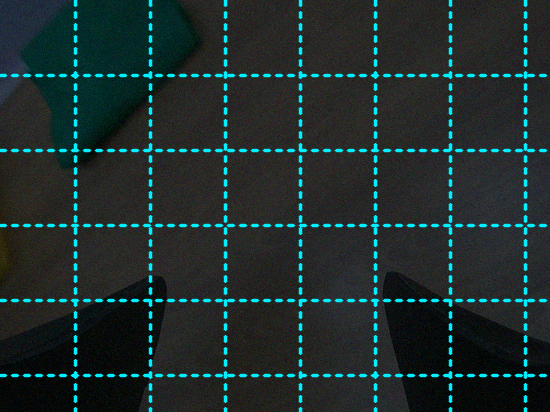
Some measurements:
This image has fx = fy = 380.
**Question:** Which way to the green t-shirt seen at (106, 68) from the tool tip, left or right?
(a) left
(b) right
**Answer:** (a) left

